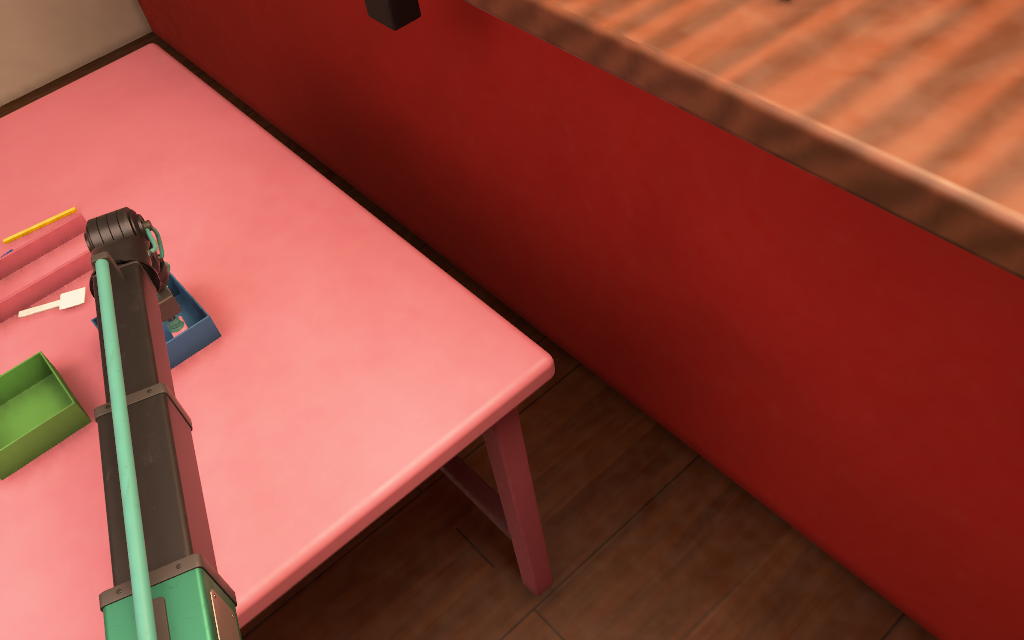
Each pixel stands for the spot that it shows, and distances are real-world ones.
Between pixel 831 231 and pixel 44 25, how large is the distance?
3.226 metres

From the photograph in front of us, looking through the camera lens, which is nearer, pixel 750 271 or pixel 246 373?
pixel 246 373

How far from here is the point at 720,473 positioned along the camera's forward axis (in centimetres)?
196.0

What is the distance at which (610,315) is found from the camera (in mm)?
1936

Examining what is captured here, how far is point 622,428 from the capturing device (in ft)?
6.789

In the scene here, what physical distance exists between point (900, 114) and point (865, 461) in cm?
99.4

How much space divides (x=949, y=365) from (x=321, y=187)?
1.062m

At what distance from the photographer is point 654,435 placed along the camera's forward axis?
204.6 cm

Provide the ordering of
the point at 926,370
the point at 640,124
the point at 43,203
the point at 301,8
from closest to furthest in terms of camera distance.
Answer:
the point at 926,370 < the point at 640,124 < the point at 43,203 < the point at 301,8

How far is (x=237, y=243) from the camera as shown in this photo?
1489 millimetres

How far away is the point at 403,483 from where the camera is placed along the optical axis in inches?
45.31

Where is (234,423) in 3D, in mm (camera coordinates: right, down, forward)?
(-395, 147, 1236)

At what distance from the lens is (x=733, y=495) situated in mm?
1921

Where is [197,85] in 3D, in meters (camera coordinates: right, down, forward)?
(-0.665, -0.496, 1.834)

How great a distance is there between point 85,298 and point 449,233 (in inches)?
43.45

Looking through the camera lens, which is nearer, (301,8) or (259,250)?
(259,250)

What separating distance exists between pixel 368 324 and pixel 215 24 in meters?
2.023

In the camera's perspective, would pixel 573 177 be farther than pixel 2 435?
Yes

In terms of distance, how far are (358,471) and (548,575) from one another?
76.6 centimetres

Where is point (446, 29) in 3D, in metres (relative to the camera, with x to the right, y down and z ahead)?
(-0.133, -0.590, 1.761)

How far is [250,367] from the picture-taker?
1301 mm

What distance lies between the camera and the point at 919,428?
4.451 feet

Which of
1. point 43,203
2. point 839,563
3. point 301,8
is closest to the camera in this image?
point 43,203
